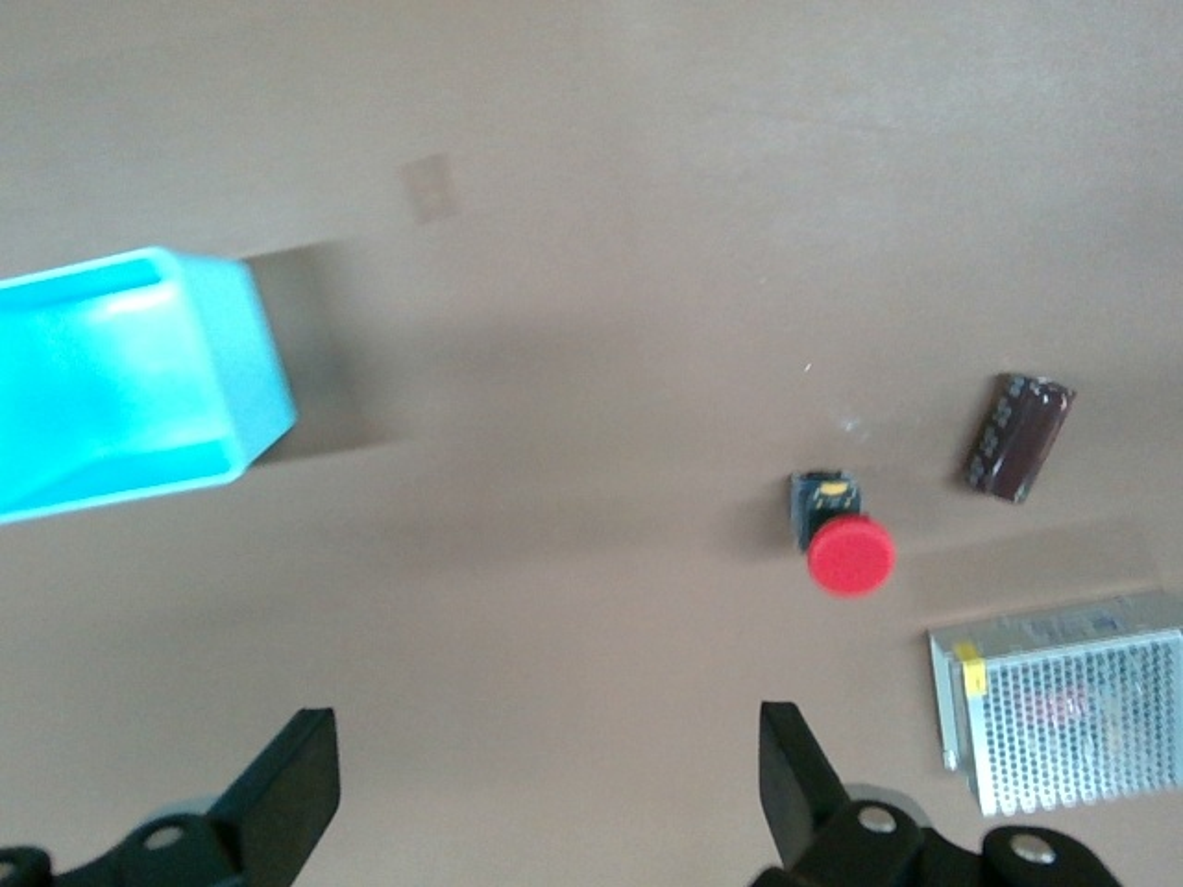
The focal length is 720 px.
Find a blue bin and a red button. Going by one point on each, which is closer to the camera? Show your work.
Blue bin: pixel (145, 387), depth ≈ 40.2 cm
Red button: pixel (853, 549), depth ≈ 32.1 cm
Depths: 32.1 < 40.2
Closer to the camera: red button
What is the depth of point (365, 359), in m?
0.39
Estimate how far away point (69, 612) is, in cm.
45.1
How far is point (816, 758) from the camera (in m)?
0.12
